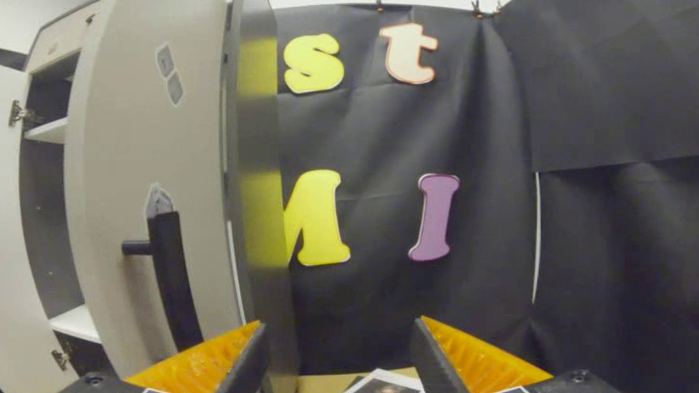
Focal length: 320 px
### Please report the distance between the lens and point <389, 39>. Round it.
36 in

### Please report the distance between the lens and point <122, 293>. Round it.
6 in

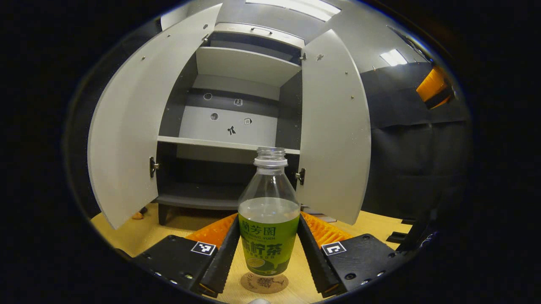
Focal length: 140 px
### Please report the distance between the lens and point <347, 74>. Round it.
10 in

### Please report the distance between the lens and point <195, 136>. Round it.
22 in

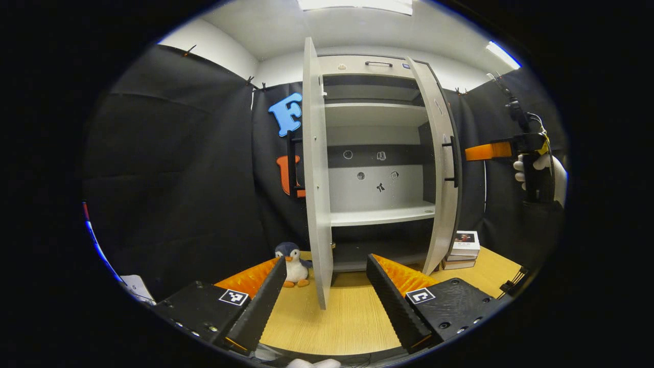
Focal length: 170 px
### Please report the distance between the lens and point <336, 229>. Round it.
30 in

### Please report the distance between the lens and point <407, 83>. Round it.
19 in

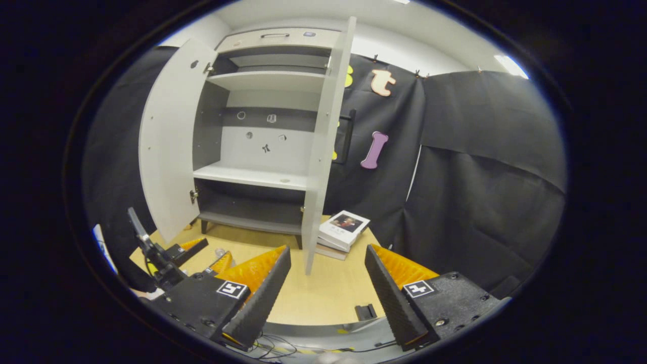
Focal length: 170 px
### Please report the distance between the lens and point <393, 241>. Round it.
51 in

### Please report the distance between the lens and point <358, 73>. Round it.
34 in

